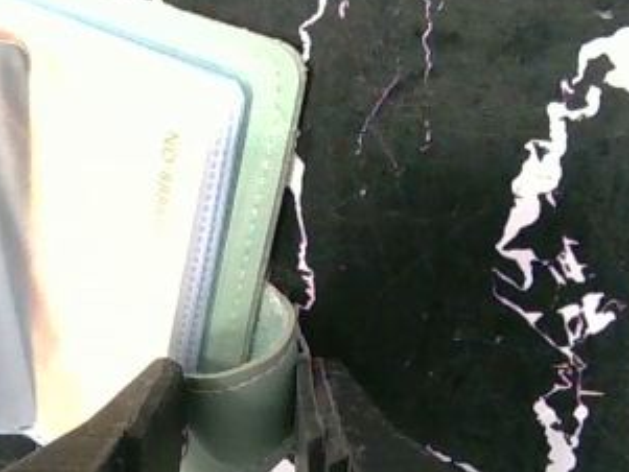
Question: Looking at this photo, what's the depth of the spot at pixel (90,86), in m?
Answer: 0.138m

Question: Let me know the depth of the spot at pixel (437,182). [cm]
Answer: 12.8cm

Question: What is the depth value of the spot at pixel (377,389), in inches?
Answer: 5.8in

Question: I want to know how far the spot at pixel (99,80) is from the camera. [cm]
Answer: 13.7cm

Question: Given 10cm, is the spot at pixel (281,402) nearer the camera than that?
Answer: No

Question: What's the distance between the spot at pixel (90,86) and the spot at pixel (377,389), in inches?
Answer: 2.9in

